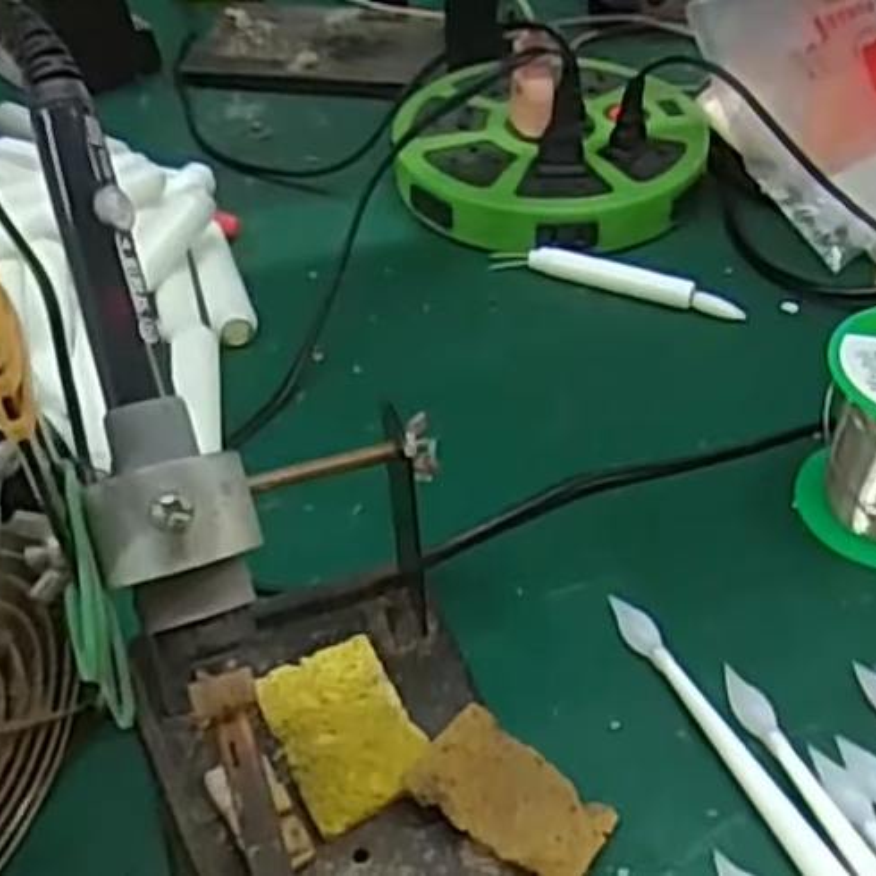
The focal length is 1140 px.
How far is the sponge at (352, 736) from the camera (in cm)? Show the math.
Endpoints: (301, 658), (378, 811)
Real size ≈ 5.2 cm
Size in the image = √((378 - 301)² + (811 - 658)²) = 171 px
Depth = focal length × real size / size in the image = 1140 × 5.2 / 171 = 34.7 cm
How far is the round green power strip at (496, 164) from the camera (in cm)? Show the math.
Endpoints: (396, 157), (709, 155)
Real size ≈ 16.1 cm
Size in the image = √((709 - 396)² + (157 - 155)²) = 313 px
Depth = focal length × real size / size in the image = 1140 × 16.1 / 313 = 58.6 cm
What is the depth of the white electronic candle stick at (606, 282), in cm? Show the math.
Endpoints: (490, 257), (746, 314)
Real size ≈ 12.2 cm
Size in the image = √((746 - 490)² + (314 - 257)²) = 262 px
Depth = focal length × real size / size in the image = 1140 × 12.2 / 262 = 53.1 cm
